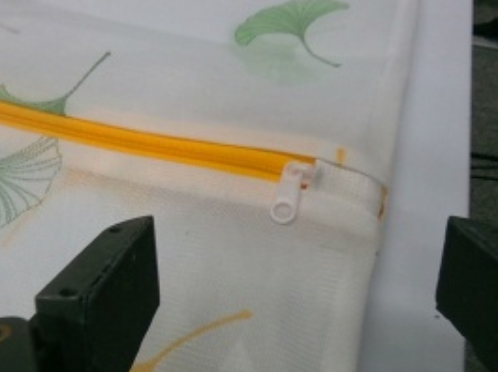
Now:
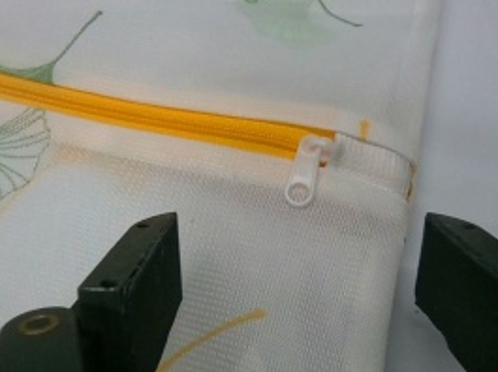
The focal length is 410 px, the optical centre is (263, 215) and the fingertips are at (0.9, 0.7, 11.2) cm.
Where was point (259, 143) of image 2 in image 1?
[248, 167]
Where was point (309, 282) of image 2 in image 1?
[290, 289]
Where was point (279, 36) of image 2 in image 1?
[267, 75]
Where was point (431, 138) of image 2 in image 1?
[402, 165]
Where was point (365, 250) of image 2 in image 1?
[341, 262]
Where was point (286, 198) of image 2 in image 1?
[271, 215]
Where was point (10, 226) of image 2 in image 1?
[23, 241]
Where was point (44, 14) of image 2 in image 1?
[58, 54]
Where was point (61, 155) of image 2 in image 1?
[70, 177]
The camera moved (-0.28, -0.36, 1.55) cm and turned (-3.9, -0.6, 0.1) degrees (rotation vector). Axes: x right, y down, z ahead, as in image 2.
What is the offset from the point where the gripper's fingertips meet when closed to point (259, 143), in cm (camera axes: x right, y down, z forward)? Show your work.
Same point in image 1: (248, 167)
Lens distortion: small
Without the rotation = (248, 167) rotated by (3.9, 0.6, -0.1) degrees = (252, 138)
Disparity in x = 252 − 259 = -7 px, too small to triangulate
Depth ≈ 13.6 cm
Right of the camera = (x − centre x) × depth / focal length = (259 − 263) × 13.6 / 410 = -0.1 cm
Down from the camera = (y − centre y) × depth / focal length = (143 − 215) × 13.6 / 410 = -2.4 cm
Offset = (right, down, depth) − fingertips = (-0.1, -2.4, 13.6) − (0.9, 0.7, 11.2) = (-1.0, -3.1, 2.4) cm
Between the fingers? no
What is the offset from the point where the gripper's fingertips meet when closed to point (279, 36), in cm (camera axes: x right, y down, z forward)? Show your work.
Same point in image 1: (267, 75)
Lens distortion: small
Without the rotation = (267, 75) rotated by (3.9, 0.6, -0.1) degrees = (271, 43)
Disparity in x = 271 − 279 = -8 px, too small to triangulate
Depth ≈ 16.4 cm
Right of the camera = (x − centre x) × depth / focal length = (279 − 263) × 16.4 / 410 = 0.6 cm
Down from the camera = (y − centre y) × depth / focal length = (36 − 215) × 16.4 / 410 = -7.2 cm
Offset = (right, down, depth) − fingertips = (0.6, -7.2, 16.4) − (0.9, 0.7, 11.2) = (-0.3, -7.9, 5.2) cm
Between the fingers? no
